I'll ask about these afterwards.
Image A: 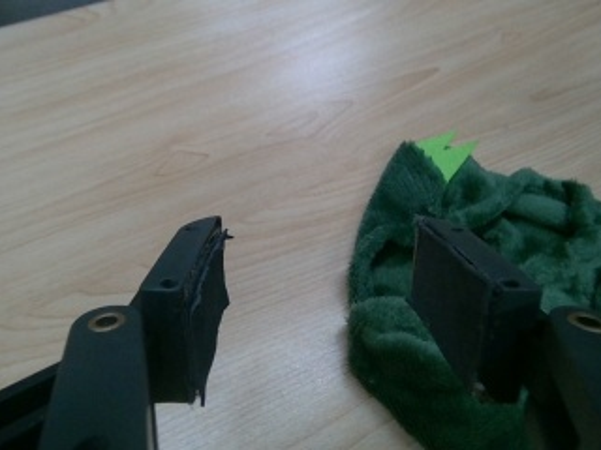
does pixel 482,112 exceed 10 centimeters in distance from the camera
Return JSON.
{"result": true}
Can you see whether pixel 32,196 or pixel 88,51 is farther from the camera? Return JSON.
{"result": "pixel 88,51"}
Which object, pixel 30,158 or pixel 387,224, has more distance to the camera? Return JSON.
{"result": "pixel 30,158"}
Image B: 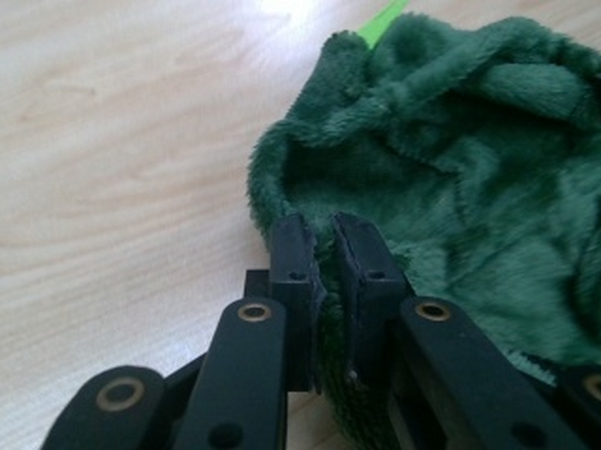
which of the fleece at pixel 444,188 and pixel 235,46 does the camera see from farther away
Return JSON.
{"result": "pixel 235,46"}
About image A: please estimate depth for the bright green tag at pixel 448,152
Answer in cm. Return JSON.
{"result_cm": 20.7}
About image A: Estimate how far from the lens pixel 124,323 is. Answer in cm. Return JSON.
{"result_cm": 6.5}
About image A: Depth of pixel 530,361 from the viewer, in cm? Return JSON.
{"result_cm": 7.1}
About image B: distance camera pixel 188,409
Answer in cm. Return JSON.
{"result_cm": 5.0}
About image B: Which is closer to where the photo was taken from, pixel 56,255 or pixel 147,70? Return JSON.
{"result": "pixel 56,255"}
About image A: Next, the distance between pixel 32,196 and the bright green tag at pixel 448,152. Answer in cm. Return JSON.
{"result_cm": 21.9}
